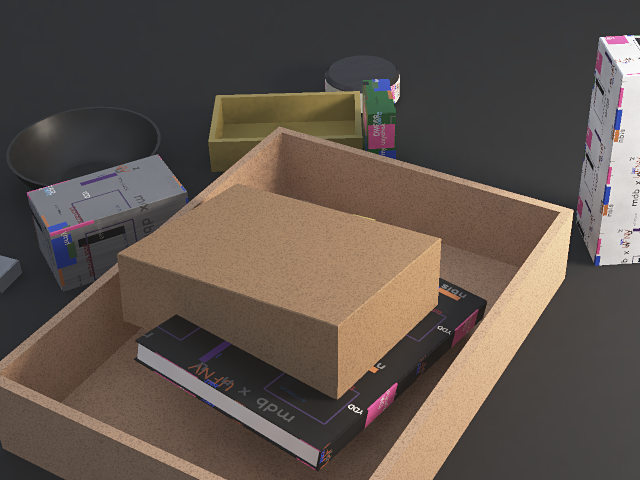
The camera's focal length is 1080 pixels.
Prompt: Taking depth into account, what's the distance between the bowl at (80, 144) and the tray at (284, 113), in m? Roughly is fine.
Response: 0.22 metres

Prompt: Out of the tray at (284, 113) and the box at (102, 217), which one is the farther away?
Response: The tray

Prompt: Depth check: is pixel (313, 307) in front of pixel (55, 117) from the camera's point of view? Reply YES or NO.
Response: YES

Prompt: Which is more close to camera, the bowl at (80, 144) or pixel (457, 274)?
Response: Pixel (457, 274)

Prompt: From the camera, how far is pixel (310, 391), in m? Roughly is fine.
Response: 0.77 metres

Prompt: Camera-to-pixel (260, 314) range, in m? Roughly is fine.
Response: 0.77 metres

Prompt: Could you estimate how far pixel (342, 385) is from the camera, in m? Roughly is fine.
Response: 0.76 metres

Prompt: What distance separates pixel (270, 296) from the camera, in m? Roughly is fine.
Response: 0.77 metres

